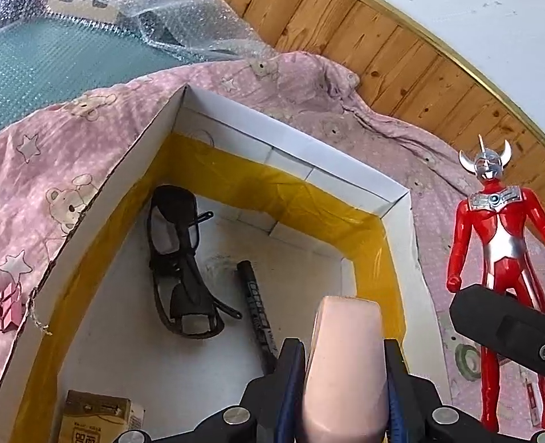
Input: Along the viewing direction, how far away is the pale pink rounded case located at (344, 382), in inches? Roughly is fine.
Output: 3
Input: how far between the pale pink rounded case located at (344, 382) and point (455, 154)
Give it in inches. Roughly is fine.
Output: 27
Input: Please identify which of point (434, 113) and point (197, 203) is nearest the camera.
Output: point (197, 203)
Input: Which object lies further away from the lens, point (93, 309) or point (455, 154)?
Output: point (455, 154)
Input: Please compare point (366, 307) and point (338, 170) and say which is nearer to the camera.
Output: point (366, 307)
